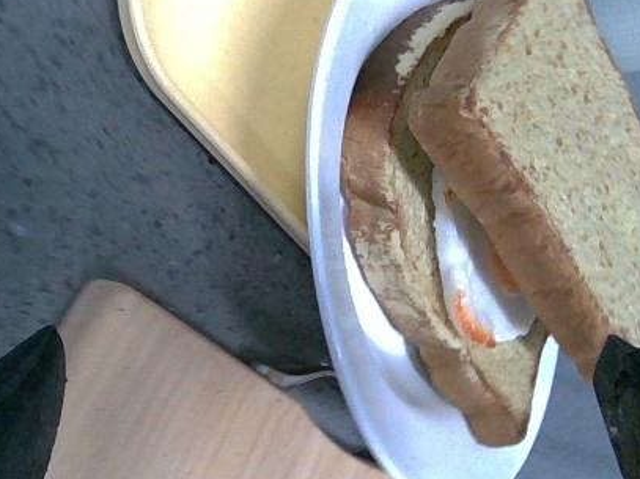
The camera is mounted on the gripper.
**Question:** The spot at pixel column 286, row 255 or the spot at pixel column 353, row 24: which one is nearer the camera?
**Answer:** The spot at pixel column 353, row 24

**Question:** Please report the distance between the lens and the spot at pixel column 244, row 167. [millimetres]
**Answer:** 178 millimetres

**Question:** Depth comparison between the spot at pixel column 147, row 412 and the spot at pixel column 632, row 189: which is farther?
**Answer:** The spot at pixel column 632, row 189

